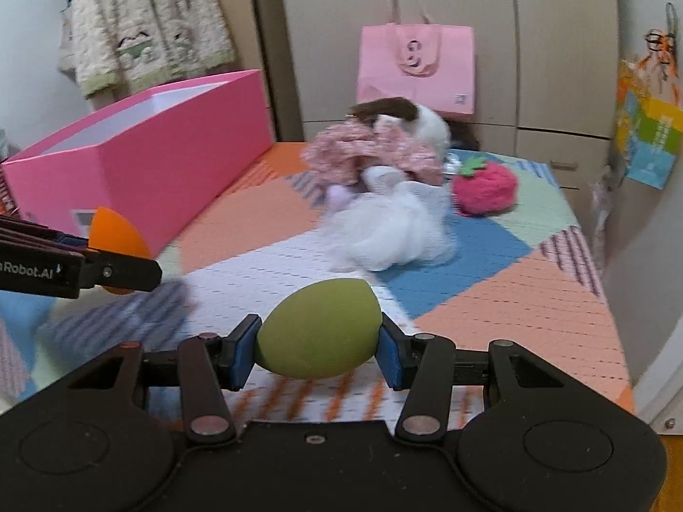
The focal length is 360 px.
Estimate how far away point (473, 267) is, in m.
0.22
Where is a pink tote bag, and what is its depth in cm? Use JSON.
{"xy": [425, 63], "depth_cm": 81.9}
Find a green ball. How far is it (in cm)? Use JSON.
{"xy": [321, 332], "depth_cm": 12.4}
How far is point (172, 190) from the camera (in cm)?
29.9
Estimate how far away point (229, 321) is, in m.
0.21
